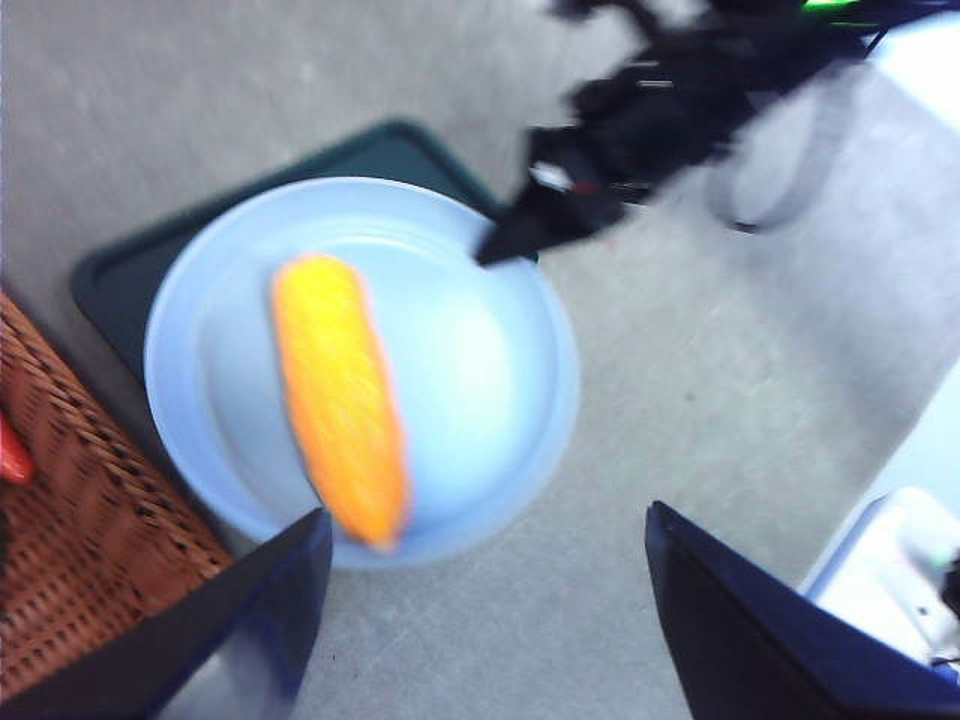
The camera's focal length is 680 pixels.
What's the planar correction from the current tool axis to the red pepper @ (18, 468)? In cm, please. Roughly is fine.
Left by 23cm, down by 9cm
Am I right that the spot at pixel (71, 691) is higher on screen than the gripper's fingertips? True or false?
False
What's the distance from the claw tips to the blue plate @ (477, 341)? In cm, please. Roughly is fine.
29cm
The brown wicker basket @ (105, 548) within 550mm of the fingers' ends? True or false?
True
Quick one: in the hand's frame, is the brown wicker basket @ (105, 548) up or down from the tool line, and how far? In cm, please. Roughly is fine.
Down by 13cm
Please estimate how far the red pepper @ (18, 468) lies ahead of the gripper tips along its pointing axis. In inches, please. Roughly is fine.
7in
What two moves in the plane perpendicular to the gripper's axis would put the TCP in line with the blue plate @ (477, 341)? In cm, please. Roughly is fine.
Left by 1cm, down by 6cm
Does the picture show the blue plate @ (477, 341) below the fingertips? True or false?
False
